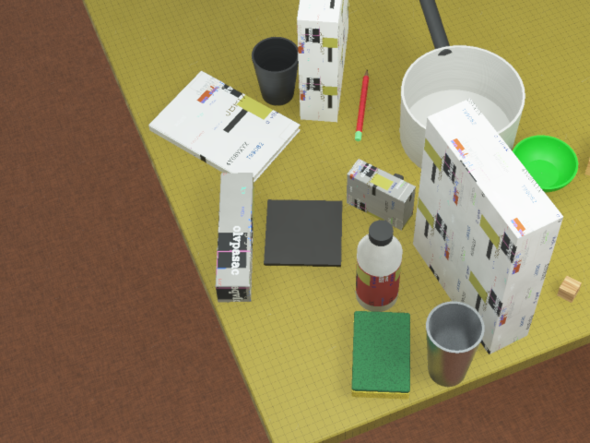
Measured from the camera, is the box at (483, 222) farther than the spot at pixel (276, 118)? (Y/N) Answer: N
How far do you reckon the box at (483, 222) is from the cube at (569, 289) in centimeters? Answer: approx. 25 cm
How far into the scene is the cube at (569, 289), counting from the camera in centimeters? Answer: approx. 152 cm
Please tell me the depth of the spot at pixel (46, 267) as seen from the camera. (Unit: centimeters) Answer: approx. 242 cm
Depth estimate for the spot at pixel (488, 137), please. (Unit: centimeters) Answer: approx. 133 cm
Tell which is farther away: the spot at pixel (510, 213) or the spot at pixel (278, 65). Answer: the spot at pixel (278, 65)
